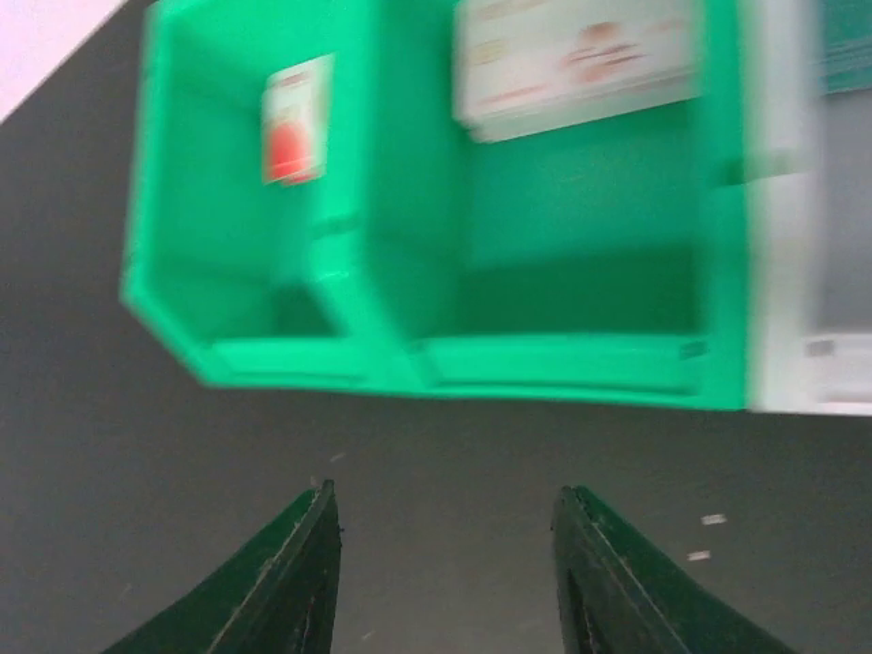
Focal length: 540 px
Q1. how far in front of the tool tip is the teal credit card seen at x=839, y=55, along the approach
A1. 4.7 in from the fingertips.

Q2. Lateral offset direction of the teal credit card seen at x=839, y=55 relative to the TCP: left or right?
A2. Looks like right.

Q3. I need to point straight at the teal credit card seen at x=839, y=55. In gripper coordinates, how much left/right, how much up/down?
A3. It's 4.9 in right and 3.0 in up.

